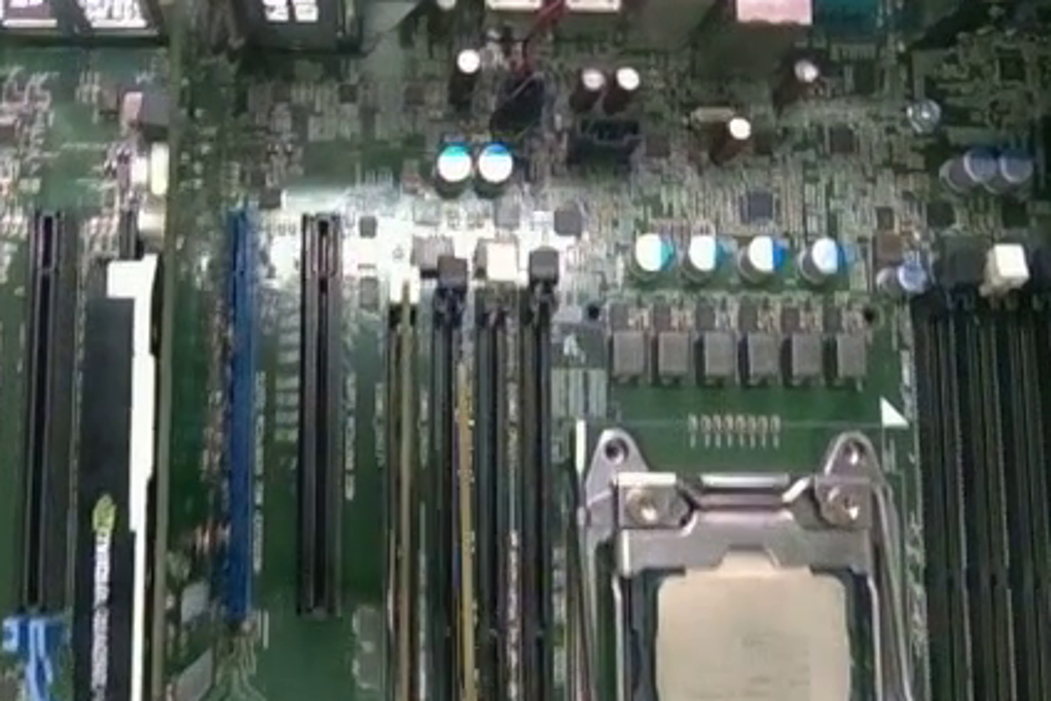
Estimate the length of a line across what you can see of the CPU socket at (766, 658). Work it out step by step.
True span ≈ 7.6 cm
Endpoints: (572, 656), (910, 660)
Span in pixels = √((910 - 572)² + (660 - 656)²) = 338 px
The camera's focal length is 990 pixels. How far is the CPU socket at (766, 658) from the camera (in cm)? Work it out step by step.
Depth = focal length · true span / span in pixels = 990 · 7.6 / 338 = 22.3 cm
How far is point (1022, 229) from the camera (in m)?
0.236
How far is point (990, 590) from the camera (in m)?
0.224
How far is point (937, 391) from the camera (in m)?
0.227
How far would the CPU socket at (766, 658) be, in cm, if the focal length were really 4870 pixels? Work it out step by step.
Depth = focal length · true span / span in pixels = 4870 · 7.6 / 338 = 109.5 cm
